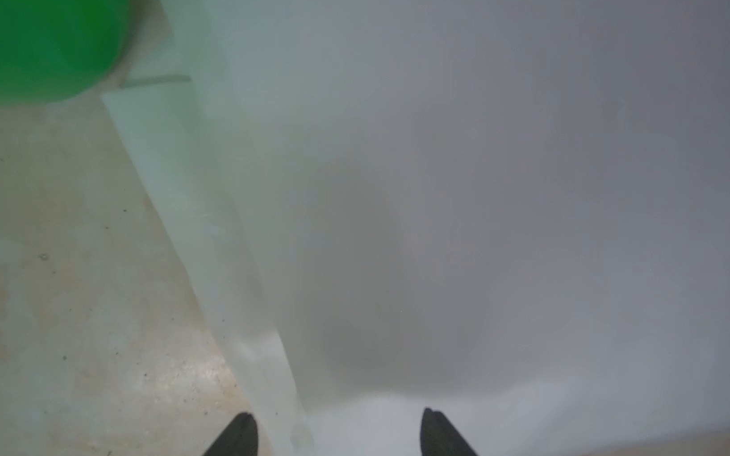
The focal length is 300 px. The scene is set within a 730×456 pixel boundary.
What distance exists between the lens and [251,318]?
130 millimetres

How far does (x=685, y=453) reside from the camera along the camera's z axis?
182mm

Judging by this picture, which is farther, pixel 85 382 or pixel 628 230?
pixel 628 230

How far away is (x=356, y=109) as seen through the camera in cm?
12.0

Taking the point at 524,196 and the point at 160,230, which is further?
the point at 524,196

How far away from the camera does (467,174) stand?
0.436 feet

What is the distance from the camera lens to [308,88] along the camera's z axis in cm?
11.5

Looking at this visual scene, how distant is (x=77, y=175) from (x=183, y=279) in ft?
0.178

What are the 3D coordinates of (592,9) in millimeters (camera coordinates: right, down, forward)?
(90, -81, 133)

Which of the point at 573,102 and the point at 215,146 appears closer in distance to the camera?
the point at 215,146

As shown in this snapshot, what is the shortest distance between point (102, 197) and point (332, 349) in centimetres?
11.4

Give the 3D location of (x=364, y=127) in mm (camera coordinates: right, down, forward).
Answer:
(-1, -37, 122)

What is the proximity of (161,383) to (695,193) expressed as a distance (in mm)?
258

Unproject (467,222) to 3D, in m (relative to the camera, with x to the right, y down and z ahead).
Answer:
(0.044, -0.002, 0.136)

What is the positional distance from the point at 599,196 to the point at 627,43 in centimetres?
5.9

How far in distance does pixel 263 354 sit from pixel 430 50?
0.140m

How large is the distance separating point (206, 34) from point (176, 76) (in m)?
0.018

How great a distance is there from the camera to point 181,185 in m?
0.115

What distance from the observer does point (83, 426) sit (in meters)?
0.124

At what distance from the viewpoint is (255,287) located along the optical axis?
128 millimetres

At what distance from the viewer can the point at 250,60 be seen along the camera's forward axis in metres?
0.110
